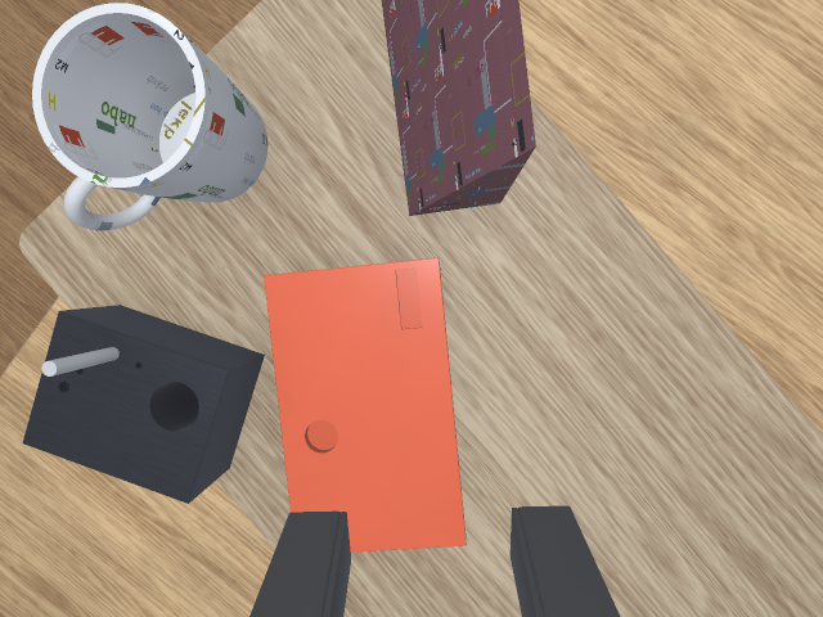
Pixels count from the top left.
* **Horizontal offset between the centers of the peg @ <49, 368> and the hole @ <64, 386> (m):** 0.04
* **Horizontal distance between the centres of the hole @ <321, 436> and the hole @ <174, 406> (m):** 0.08
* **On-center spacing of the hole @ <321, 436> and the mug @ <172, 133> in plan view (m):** 0.21
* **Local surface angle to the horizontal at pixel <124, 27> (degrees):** 89
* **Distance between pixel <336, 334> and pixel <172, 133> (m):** 0.18
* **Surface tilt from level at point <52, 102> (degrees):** 90
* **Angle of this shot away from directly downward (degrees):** 6
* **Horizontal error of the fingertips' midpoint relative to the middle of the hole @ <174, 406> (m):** 0.17
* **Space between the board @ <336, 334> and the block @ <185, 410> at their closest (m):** 0.01
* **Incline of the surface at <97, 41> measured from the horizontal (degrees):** 89
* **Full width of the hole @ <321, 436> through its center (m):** 0.02
